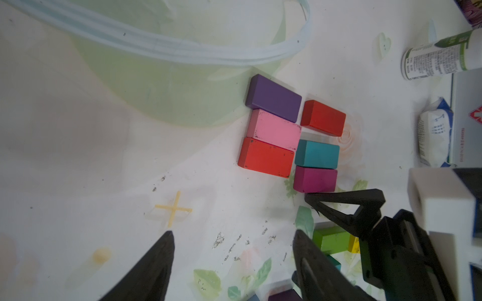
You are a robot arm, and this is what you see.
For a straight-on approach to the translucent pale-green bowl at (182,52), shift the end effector 5 centimetres left and 9 centimetres up.
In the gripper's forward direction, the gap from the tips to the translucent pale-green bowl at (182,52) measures 11 centimetres.
